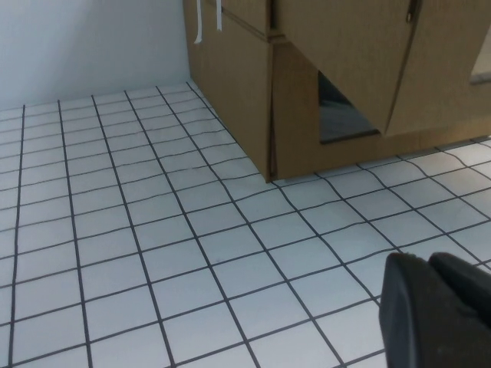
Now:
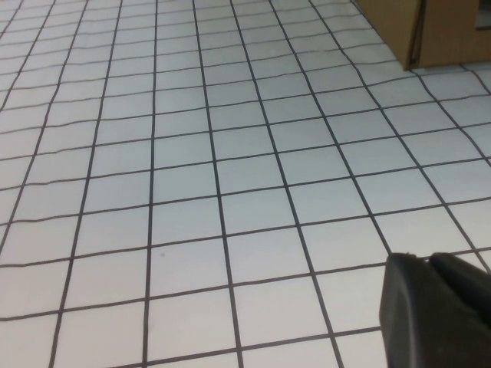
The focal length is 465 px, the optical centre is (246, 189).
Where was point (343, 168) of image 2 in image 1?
[217, 291]
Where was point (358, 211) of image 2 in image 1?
[234, 339]
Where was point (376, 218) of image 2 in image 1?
[250, 343]
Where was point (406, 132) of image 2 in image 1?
[273, 245]
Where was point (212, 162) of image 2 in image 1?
[81, 303]
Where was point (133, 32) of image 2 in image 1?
out of view
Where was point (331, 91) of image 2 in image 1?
[202, 209]
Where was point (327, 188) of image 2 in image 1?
[202, 316]
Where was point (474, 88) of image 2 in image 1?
[328, 195]
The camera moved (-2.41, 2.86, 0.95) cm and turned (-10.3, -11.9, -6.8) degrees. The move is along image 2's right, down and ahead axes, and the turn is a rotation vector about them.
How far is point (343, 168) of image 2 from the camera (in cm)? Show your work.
Match in image 1: (217, 291)
Lens distortion: small
Without the rotation = (217, 291) rotated by (10.3, 11.9, 6.8) degrees = (307, 208)
Parallax in y = 208 - 168 = 40 px
Pixels from centre = 208 - 189 = 19 px
Depth = (focal length * move down - pixels from centre * move ahead) / parallax = (465 * 2.86 - 19 * 0.95) / 40 = (1329.9 - 18.05) / 40 = 1311.85 / 40 = 32.8 cm
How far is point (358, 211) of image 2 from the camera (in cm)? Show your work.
Match in image 1: (234, 339)
Lens distortion: small
Without the rotation = (234, 339) rotated by (10.3, 11.9, 6.8) degrees = (318, 255)
Parallax in y = 255 - 211 = 44 px
Pixels from centre = 255 - 189 = 66 px
Depth = (focal length * move down - pixels from centre * move ahead) / parallax = (465 * 2.86 - 66 * 0.95) / 44 = (1329.9 - 62.7) / 44 = 1267.2 / 44 = 28.8 cm
